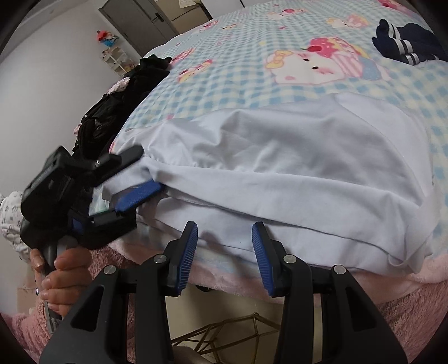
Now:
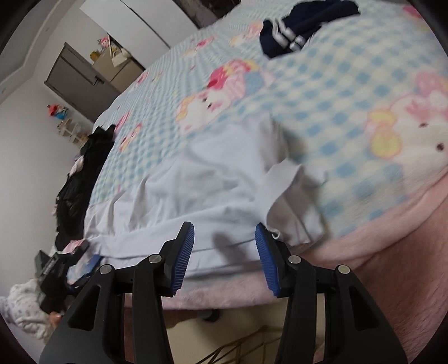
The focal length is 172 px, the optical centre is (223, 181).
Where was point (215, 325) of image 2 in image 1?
[205, 294]
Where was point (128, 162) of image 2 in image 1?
[190, 93]
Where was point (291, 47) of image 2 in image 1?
[408, 58]
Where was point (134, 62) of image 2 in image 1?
[202, 9]
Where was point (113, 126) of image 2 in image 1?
[170, 59]
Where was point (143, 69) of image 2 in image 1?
[211, 18]
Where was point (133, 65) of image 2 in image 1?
[201, 11]
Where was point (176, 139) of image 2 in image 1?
[269, 85]
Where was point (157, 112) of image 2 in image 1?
[236, 54]
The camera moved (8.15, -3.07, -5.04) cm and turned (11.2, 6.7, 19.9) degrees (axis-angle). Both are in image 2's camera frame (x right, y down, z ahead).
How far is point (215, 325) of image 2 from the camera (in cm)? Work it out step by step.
In image 1: (205, 294)
Lens distortion: too large to triangulate
Depth by eye ≈ 52.6 cm
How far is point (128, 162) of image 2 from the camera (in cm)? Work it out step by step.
In image 1: (190, 93)
Lens distortion: too large to triangulate
Depth by eye ≈ 36.7 cm
